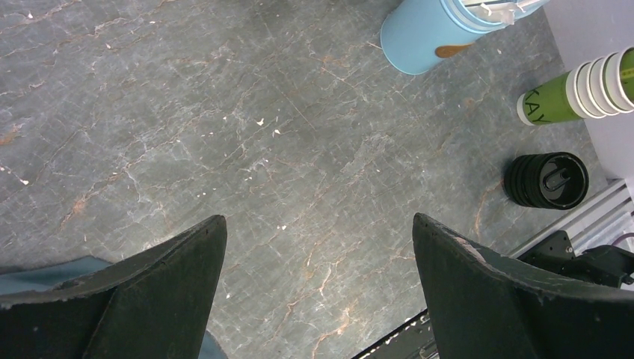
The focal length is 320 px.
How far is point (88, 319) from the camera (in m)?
0.061
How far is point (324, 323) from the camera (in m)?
0.443
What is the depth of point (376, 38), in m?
0.498
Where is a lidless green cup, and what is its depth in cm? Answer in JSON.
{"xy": [549, 105], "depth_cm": 52.0}
